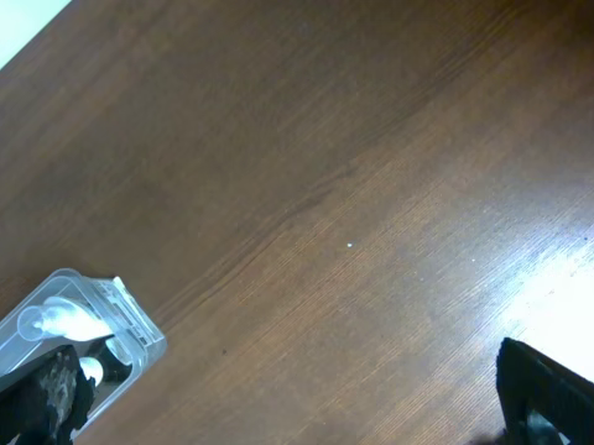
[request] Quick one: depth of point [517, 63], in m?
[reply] approximately 0.464 m
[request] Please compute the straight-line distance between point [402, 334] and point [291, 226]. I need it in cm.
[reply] approximately 17.1 cm
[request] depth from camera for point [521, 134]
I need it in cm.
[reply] approximately 45.7 cm
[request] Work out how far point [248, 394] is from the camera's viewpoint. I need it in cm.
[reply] approximately 45.2 cm
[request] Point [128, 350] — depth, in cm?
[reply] approximately 36.9 cm
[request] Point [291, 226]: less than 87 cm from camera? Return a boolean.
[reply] true
